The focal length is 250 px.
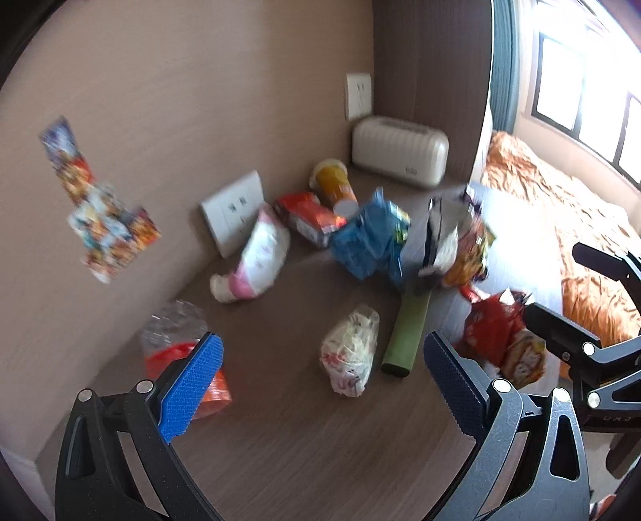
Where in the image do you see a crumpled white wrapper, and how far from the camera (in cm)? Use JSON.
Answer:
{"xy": [351, 353], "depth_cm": 17.2}

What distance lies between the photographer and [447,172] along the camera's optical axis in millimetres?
430

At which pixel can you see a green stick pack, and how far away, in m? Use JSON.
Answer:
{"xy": [409, 333], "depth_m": 0.201}

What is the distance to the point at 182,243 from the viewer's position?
0.248m

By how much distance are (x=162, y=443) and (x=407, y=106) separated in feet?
1.800

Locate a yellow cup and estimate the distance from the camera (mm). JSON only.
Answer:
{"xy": [335, 182], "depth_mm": 340}

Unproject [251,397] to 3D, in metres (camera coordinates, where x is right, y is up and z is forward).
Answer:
(-0.060, -0.112, 0.189)

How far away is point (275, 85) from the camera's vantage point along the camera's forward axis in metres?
0.241

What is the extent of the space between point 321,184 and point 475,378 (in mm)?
340

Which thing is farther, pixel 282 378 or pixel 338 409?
pixel 282 378

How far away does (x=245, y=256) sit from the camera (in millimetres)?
247

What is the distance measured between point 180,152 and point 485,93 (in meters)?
0.472

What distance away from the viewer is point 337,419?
0.570ft

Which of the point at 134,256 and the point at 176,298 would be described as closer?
the point at 134,256

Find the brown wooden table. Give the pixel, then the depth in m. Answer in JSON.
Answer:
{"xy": [281, 449], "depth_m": 0.157}

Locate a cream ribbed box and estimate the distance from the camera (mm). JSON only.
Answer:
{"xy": [401, 150], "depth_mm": 368}

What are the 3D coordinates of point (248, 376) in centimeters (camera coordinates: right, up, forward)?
(-6.5, -9.8, 20.2)

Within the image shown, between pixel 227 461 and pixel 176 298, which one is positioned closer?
pixel 227 461

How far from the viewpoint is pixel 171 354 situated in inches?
6.81

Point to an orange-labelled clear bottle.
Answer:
(179,354)

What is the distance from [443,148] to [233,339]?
0.423 meters

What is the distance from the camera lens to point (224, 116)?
0.214 m

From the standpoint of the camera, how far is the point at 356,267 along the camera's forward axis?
0.798 feet
